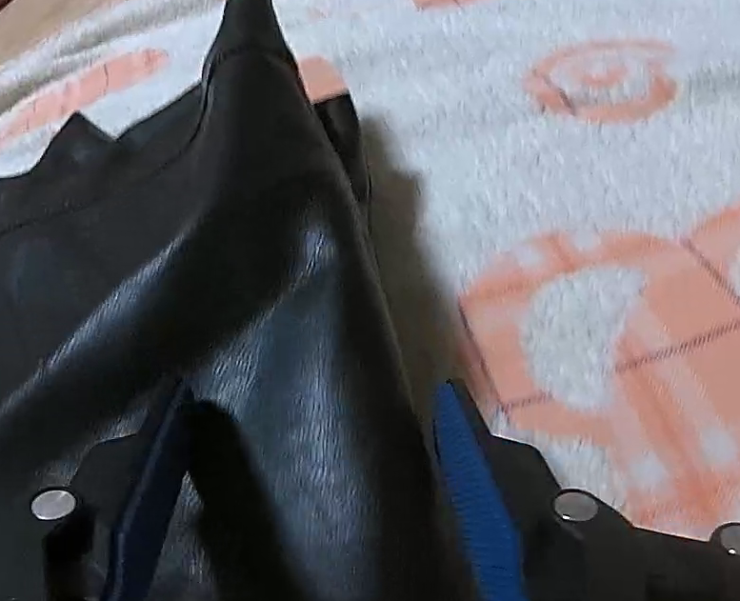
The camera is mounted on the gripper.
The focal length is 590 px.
What is the depth value of the spot at (239, 561)?
10.8 cm

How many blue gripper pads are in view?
Two

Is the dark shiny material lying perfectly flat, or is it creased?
It is creased, with raised folds.

More than 30 cm between the camera and the garment at (91, 309)? (Y/N)
N

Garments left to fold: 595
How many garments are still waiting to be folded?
595 garments

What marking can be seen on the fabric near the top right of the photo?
An orange swirl

